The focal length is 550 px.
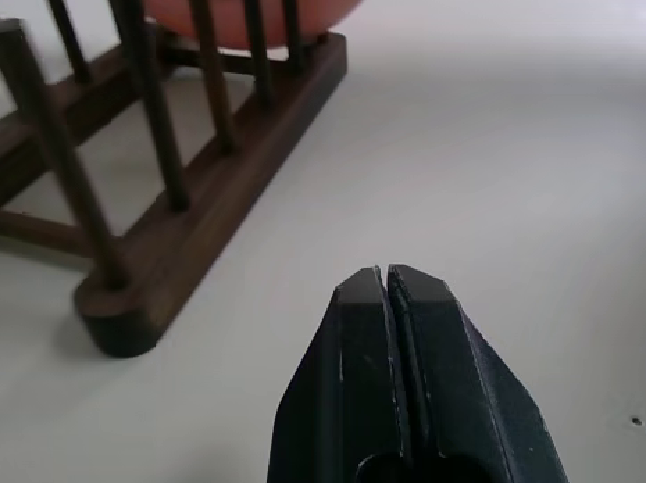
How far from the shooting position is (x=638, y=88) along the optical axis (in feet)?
0.911

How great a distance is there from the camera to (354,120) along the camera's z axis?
268 mm

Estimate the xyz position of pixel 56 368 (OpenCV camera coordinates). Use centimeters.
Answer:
(-8.1, 3.9, 16.8)

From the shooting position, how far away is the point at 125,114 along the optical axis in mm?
288

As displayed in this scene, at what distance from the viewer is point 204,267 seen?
19.4 centimetres

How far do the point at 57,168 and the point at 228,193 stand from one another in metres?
0.074

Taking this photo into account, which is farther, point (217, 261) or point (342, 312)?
point (217, 261)

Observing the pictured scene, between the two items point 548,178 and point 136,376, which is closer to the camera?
point 136,376

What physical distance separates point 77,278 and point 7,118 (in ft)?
0.346

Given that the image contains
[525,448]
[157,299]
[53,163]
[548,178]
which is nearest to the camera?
[525,448]

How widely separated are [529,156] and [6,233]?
0.213 m

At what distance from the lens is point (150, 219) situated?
19.4 cm

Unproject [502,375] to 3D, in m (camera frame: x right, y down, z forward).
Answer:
(0.023, 0.017, 0.070)

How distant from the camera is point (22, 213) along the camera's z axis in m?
0.229

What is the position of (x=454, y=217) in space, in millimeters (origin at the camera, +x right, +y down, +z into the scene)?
(50, -9, 209)

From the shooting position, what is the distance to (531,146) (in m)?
0.242

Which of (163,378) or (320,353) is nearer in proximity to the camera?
(320,353)

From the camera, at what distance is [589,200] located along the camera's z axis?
212mm

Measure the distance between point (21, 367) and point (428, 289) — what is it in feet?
0.467

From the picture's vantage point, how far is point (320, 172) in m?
0.238

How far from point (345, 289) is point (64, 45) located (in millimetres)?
241

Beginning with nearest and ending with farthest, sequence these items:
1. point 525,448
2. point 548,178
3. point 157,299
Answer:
point 525,448
point 157,299
point 548,178

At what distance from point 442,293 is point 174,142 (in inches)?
4.97
